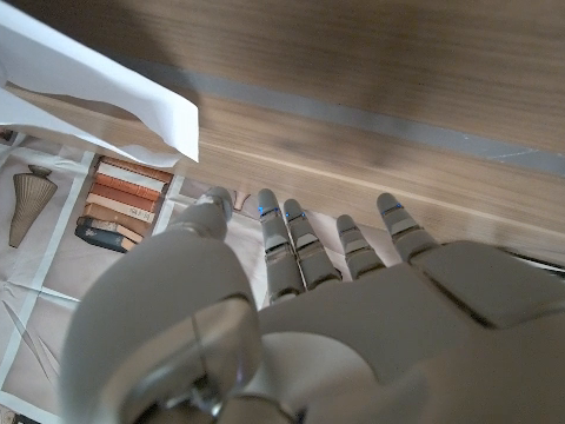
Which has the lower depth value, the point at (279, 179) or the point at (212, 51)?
The point at (212, 51)
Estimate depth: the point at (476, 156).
16.2 cm
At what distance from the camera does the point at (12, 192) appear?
46.0 cm
